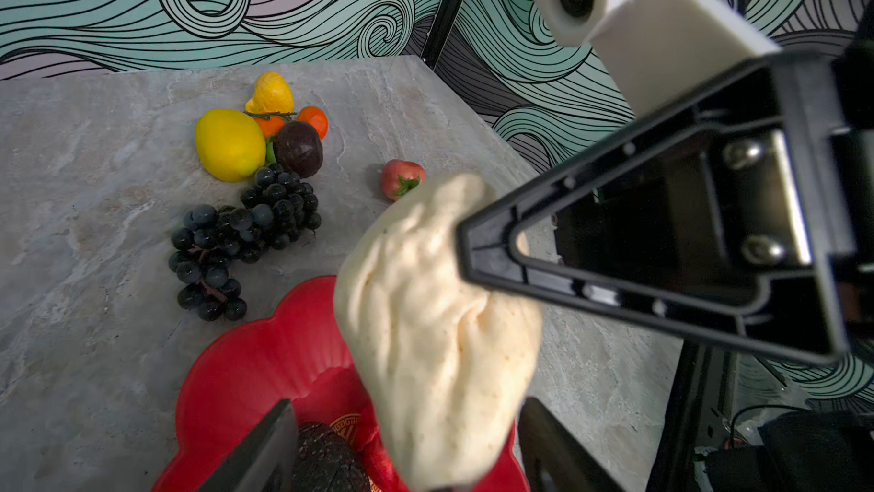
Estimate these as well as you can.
- What's the camera's distance to the dark avocado at (329,473)?
1: 205 mm
2: 98 mm
3: 68 mm
4: 142 mm
- 1
- quick check: the red scalloped fruit bowl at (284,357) left or right of the tool tip
1: left
2: right
- 1
- Q: in the gripper frame, how should the end effector translate to align with the dark avocado at (329,473)?
1: right: 50 mm and down: 136 mm
2: left: 50 mm and down: 136 mm
3: left: 50 mm and up: 136 mm
4: right: 50 mm and up: 136 mm
- 2
- How far in front of the end effector tip, along its axis, is the red scalloped fruit bowl?
1: 124 mm
2: 64 mm
3: 33 mm
4: 239 mm
- 1
